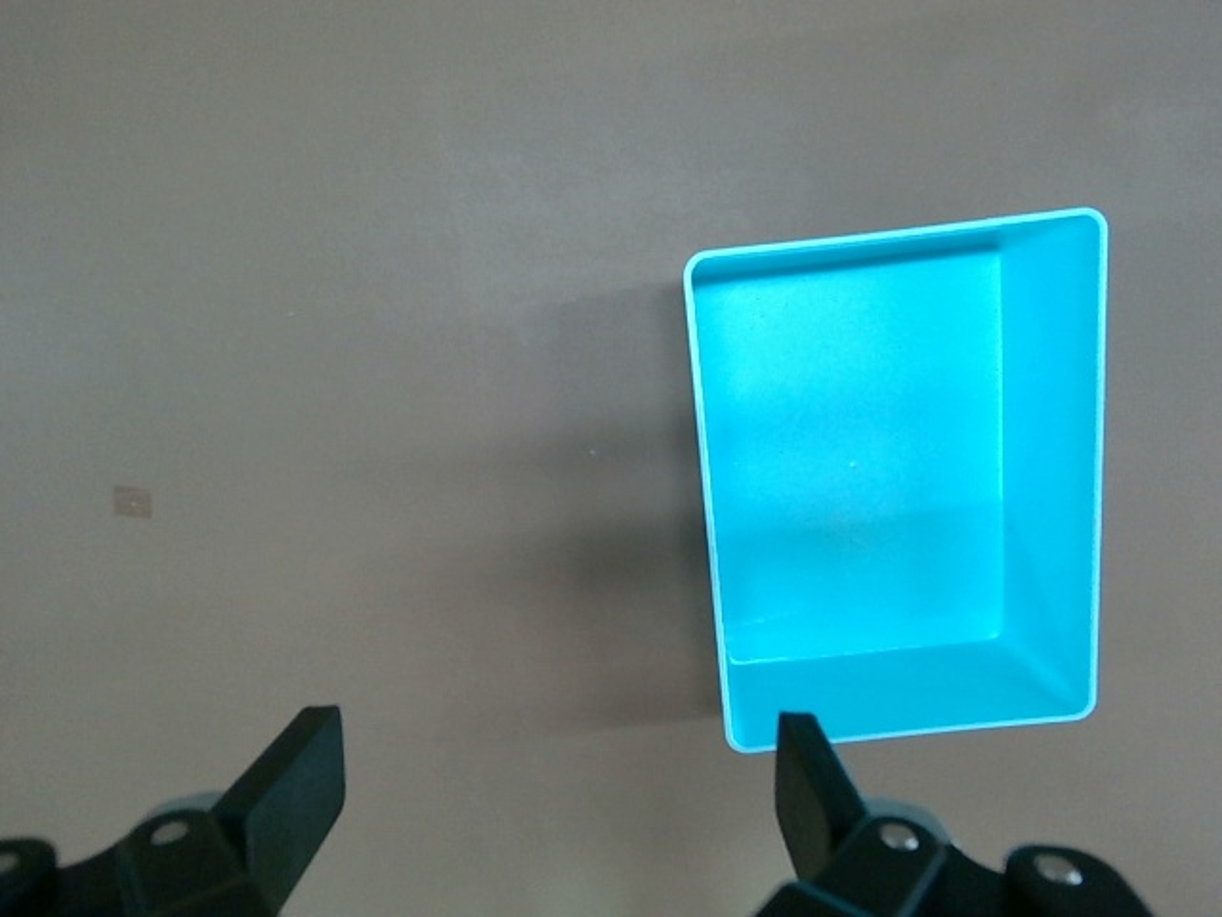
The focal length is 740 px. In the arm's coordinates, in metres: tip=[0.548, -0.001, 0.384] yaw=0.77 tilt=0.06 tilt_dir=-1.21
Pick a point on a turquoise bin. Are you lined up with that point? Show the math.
Turquoise bin: at (902, 383)
Where the gripper would land: (608, 452)
Gap right in the image ≈ 0.212 m
Gap up in the image ≈ 0.049 m
Image right, in the arm's axes = (cos(yaw), sin(yaw)) = (cos(0.77), sin(0.77)) = (0.718, 0.696)
Image up, in the arm's axes = (-sin(yaw), cos(yaw)) = (-0.696, 0.718)
Move = gap right × image right + gap up × image up = 0.212 × (0.718, 0.696) + 0.049 × (-0.696, 0.718) = (0.118, 0.183) m
New position = tip + move = (0.548, -0.001) + (0.118, 0.183) = (0.666, 0.182) m
Length of the move = √(0.118² + 0.183²) = 0.218 m
Lined up (within 0.02 m)? 0.218 ≥ 0.02, so no
